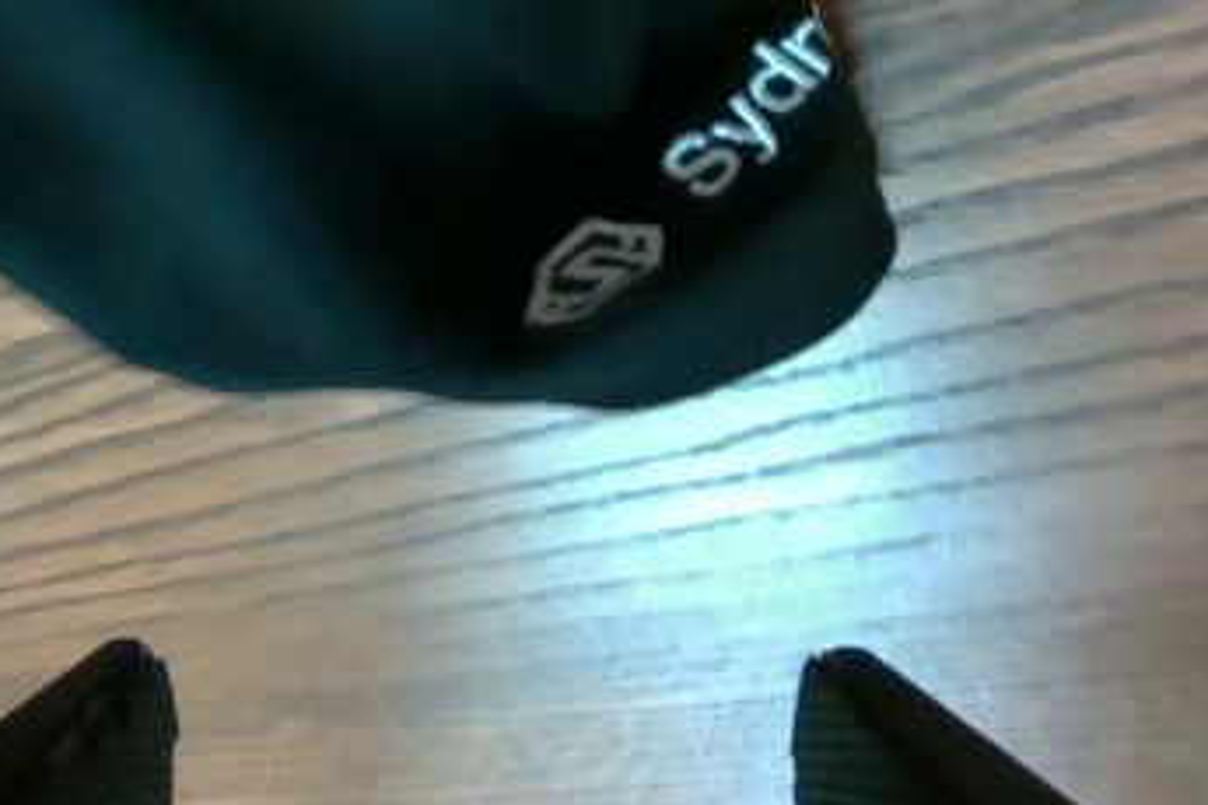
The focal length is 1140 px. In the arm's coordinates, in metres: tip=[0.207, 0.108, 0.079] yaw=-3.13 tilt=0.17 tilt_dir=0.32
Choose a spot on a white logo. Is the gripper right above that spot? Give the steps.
White logo: pixel (604, 257)
Spot straight below the gripper: (558, 345)
Gap right in the image ≈ 0.005 m
Gap up in the image ≈ 0.010 m
Image right, in the arm's axes = (cos(yaw), sin(yaw)) = (cos(-3.13), sin(-3.13)) = (-1.000, -0.012)
Image up, in the arm's axes = (-sin(yaw), cos(yaw)) = (0.012, -1.000)
Move = gap right × image right + gap up × image up = 0.005 × (-1.000, -0.012) + 0.010 × (0.012, -1.000) = (-0.005, -0.010) m
Target = tip + move = (0.207, 0.108) + (-0.005, -0.010) = (0.202, 0.098) m
Length of the move = √((-0.005)² + (-0.010)²) = 0.011 m
Lined up (within 0.02 m)? 0.011 < 0.02, so yes
